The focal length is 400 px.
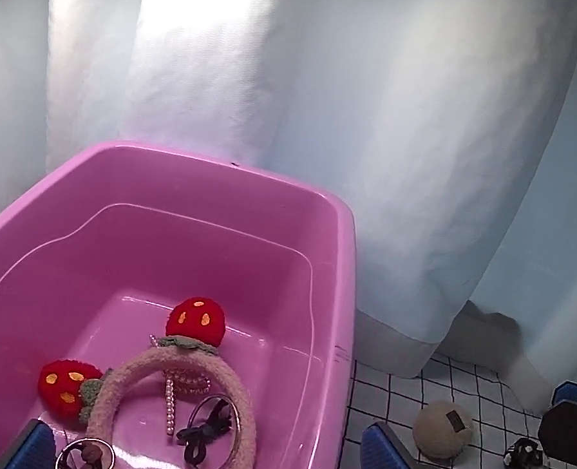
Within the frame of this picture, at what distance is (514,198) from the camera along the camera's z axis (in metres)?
0.315

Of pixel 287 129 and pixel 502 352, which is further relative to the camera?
pixel 502 352

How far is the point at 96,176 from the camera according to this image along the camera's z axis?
1.143ft

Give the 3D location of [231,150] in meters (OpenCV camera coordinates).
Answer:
(-0.051, -0.080, 0.363)

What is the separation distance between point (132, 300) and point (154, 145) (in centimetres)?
19.1

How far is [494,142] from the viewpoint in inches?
11.43

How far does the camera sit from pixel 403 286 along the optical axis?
15.37 inches

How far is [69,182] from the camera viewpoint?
307 mm

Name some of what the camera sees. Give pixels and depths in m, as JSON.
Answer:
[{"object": "fuzzy strawberry headband", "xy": [194, 358], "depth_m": 0.324}, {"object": "pink tub", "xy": [105, 296], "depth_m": 0.411}]

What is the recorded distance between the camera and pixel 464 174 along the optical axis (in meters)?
0.314

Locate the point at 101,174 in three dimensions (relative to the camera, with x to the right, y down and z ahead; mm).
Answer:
(-179, -65, 354)

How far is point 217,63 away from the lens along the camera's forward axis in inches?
12.25

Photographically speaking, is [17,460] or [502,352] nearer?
[17,460]

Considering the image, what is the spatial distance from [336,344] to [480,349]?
391mm

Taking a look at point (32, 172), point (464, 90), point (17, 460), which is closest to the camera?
point (17, 460)

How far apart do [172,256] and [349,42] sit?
0.956ft

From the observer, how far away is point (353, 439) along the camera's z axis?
1.221 feet

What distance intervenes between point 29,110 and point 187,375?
356 mm
